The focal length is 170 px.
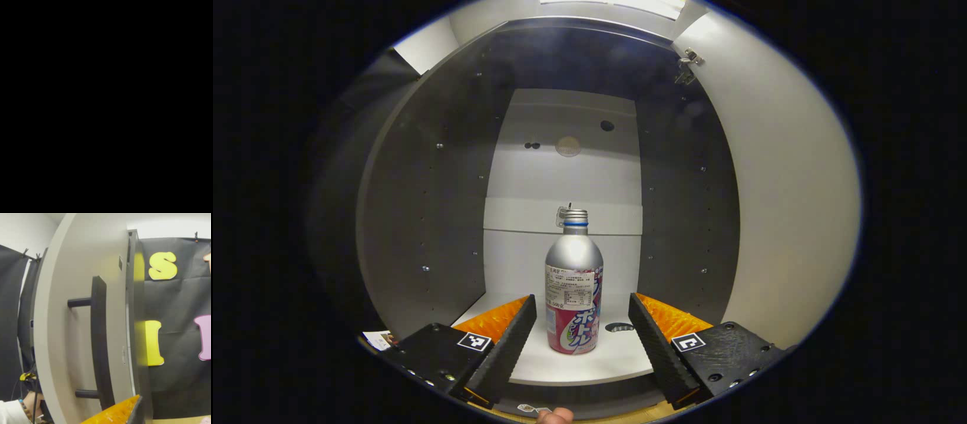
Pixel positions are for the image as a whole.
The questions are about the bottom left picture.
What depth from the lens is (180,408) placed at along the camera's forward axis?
2.700 feet

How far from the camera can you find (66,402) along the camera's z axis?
0.130 meters

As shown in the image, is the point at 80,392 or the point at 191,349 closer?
the point at 80,392

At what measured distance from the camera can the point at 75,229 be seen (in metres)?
0.171

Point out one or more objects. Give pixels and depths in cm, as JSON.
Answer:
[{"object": "door", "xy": [77, 314], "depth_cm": 18.6}]

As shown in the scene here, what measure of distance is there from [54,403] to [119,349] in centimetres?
28.7

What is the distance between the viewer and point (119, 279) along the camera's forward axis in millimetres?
431

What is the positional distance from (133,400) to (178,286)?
40.61 inches

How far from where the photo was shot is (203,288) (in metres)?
0.913

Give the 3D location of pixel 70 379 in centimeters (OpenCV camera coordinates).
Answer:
(-3.9, 6.3, 14.9)

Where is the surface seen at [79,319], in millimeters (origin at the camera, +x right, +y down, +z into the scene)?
(-31, 2, 189)

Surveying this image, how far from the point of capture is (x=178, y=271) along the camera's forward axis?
3.362 feet

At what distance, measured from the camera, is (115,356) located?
353 millimetres

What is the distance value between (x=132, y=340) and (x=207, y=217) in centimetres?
137.3

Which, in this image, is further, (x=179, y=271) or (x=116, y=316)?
(x=179, y=271)

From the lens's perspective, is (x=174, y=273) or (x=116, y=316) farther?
(x=174, y=273)

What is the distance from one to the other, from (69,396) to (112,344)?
206 mm

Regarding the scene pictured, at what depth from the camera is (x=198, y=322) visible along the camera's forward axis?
87.2 cm
